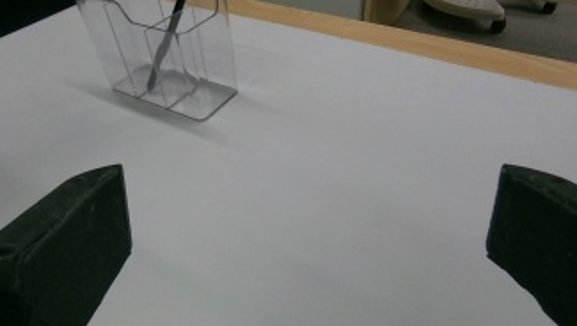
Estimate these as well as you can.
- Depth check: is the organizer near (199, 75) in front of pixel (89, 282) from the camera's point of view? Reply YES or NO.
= NO
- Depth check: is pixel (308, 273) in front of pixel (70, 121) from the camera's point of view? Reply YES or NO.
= YES
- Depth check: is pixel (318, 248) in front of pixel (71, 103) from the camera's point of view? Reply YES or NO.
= YES
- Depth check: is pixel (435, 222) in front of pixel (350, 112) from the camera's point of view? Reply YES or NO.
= YES
